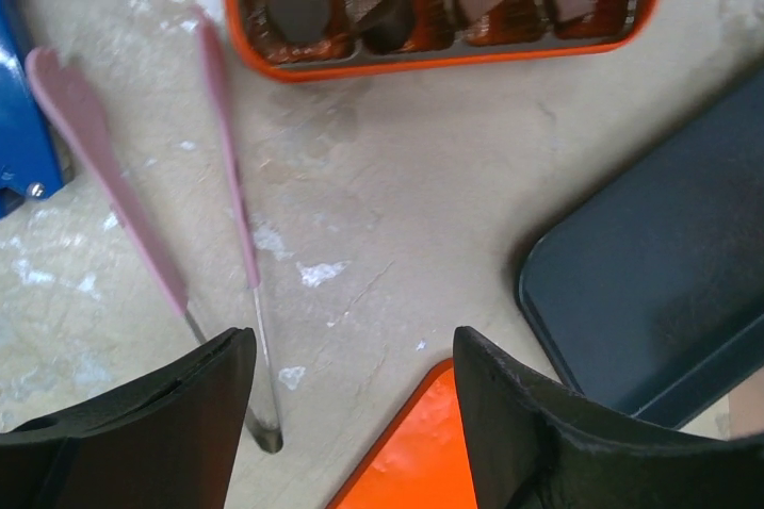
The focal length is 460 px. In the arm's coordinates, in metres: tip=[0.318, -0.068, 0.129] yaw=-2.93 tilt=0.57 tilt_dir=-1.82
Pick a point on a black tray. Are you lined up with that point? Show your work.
Black tray: at (669, 290)
Spot straight below the gripper: (302, 240)
Gap right in the image ≈ 0.276 m
Gap up in the image ≈ -0.058 m
Image right, in the arm's axes = (cos(yaw), sin(yaw)) = (cos(-2.93), sin(-2.93)) = (-0.978, -0.210)
Image up, in the arm's axes = (-sin(yaw), cos(yaw)) = (0.210, -0.978)
Move = gap right * image right + gap up * image up = 0.276 * (-0.978, -0.210) + (-0.058) * (0.210, -0.978) = (-0.282, -0.001) m
New position = tip + move = (0.318, -0.068) + (-0.282, -0.001) = (0.036, -0.069) m
Length of the move = sqrt((-0.282)^2 + (-0.001)^2) = 0.282 m
Lined up (within 0.02 m)? 0.282 >= 0.02, so no
